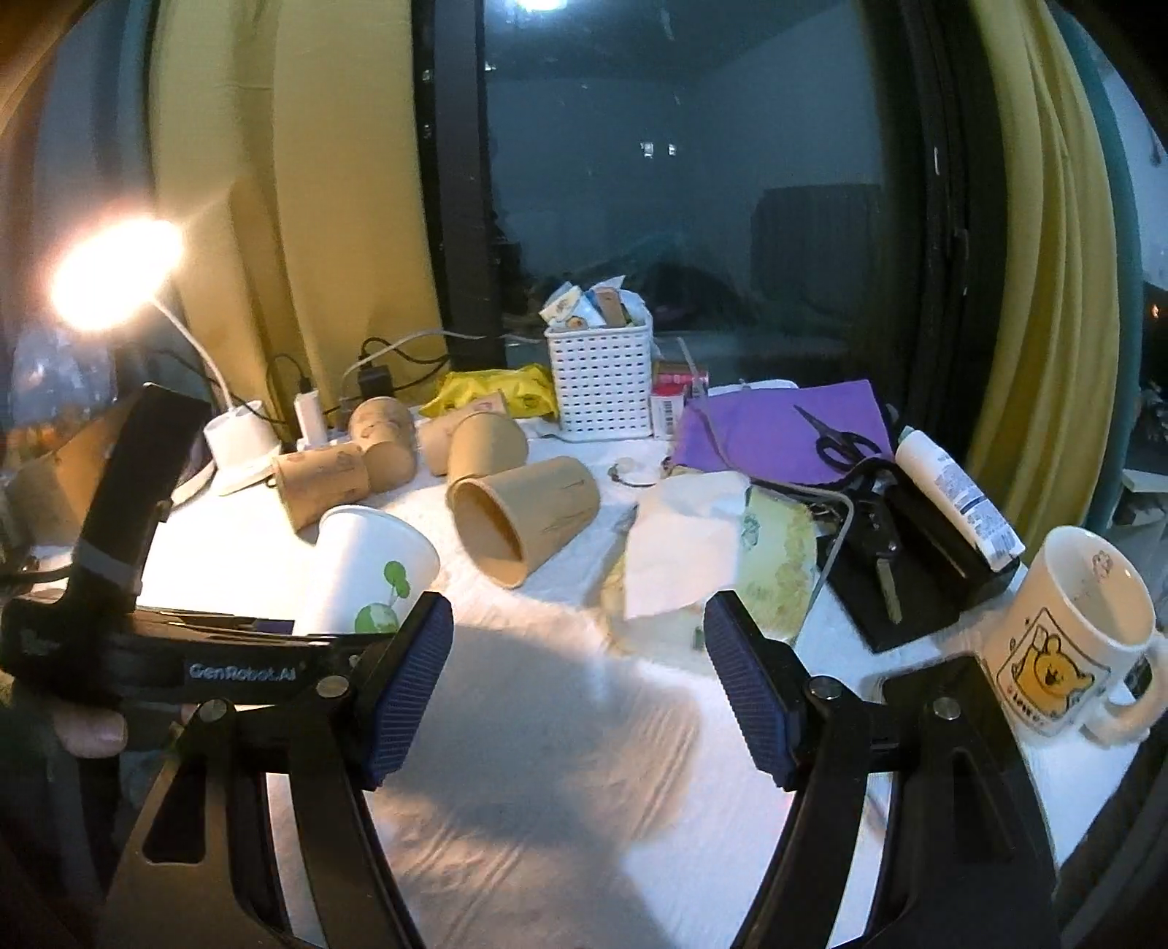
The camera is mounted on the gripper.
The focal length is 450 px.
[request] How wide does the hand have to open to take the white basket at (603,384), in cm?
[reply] Maybe 9.5 centimeters.
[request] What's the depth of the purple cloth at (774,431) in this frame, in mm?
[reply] 372 millimeters, roughly.
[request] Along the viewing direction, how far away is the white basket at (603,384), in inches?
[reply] Depth: 17.1 inches.
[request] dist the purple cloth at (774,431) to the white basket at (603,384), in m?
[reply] Straight line: 0.170 meters.
